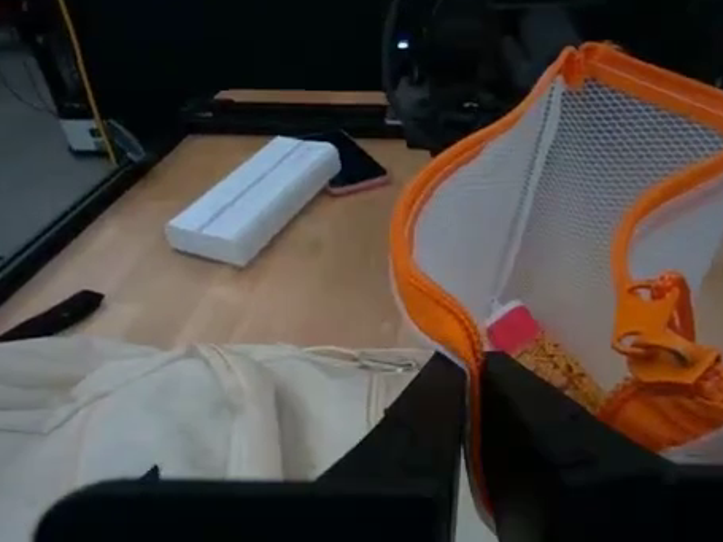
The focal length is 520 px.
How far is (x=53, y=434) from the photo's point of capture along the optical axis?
290 millimetres

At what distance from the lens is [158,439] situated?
0.229 meters

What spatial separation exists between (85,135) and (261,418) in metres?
3.529

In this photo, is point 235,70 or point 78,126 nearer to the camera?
point 235,70

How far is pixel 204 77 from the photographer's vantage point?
1340mm

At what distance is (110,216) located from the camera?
23.39 inches

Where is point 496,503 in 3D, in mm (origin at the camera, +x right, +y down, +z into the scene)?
(22, 38, 81)

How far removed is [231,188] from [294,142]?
0.366 ft

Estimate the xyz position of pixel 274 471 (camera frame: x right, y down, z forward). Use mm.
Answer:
(-35, 82, 212)

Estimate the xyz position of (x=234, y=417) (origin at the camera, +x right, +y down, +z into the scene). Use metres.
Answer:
(-0.055, 0.063, 0.227)

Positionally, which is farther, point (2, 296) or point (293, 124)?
point (293, 124)

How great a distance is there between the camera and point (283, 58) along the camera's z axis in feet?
3.846

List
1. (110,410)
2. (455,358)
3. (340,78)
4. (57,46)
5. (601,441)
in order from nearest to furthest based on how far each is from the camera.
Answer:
1. (601,441)
2. (455,358)
3. (110,410)
4. (340,78)
5. (57,46)

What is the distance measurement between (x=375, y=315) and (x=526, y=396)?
35.1 cm

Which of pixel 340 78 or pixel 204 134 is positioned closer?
pixel 204 134

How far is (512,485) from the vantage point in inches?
2.81

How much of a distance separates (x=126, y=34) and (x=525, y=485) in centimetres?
162.3

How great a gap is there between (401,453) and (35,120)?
447.7cm

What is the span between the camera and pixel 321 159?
578 mm

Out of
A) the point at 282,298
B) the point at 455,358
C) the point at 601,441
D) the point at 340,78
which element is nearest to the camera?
the point at 601,441

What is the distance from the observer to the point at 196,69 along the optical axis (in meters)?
1.326

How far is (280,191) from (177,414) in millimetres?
330

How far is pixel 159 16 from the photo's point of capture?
4.307 feet
